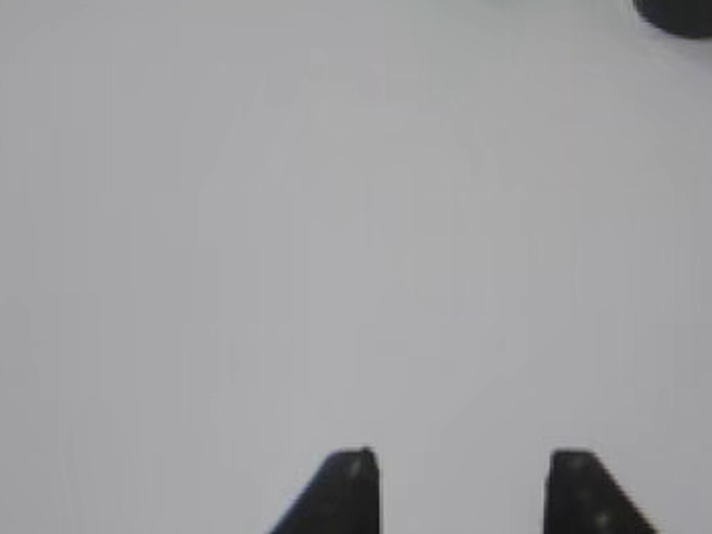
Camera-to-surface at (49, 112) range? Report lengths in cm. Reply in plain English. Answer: The distance between the lens and the surface at (49, 112) is 44.1 centimetres.
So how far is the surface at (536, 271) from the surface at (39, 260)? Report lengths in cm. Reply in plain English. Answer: A string stretched from the surface at (536, 271) to the surface at (39, 260) would measure 18.9 centimetres.
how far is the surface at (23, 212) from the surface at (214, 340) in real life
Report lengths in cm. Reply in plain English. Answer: Going straight from the surface at (214, 340) to the surface at (23, 212) covers 9.9 centimetres.
